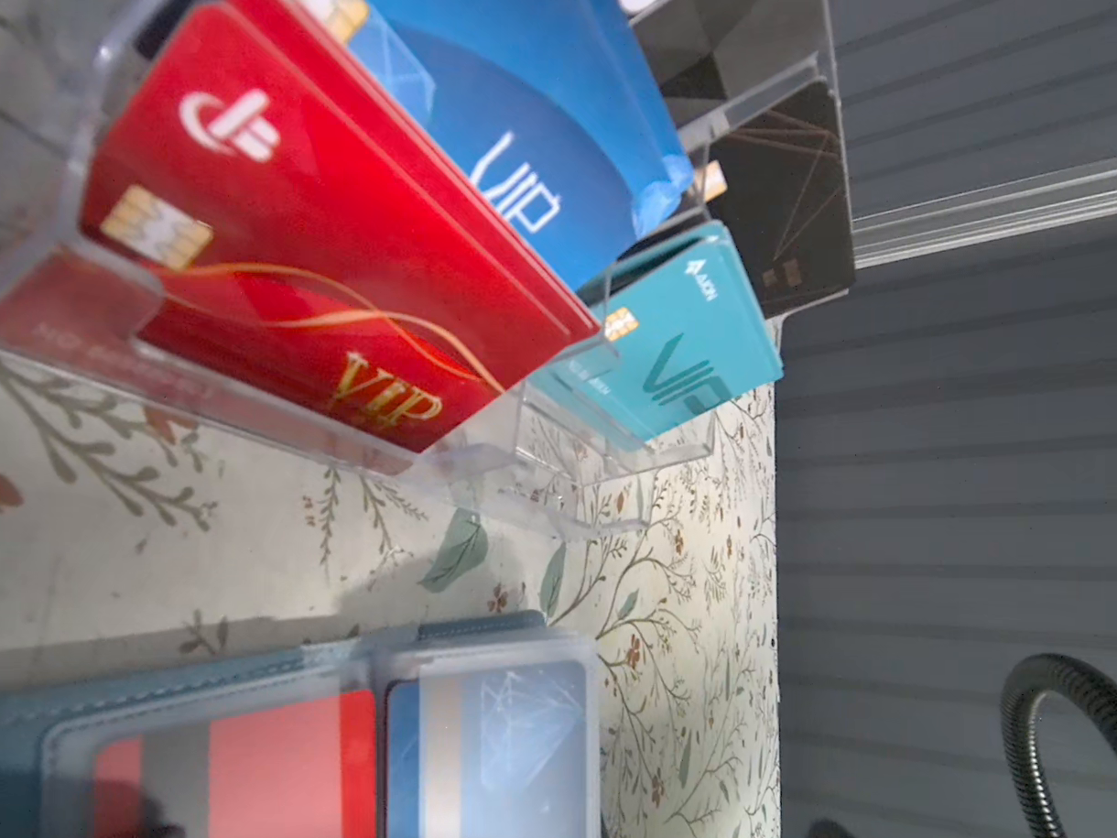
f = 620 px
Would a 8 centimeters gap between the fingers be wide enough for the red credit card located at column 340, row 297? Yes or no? Yes
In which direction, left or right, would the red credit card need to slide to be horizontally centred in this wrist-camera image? right
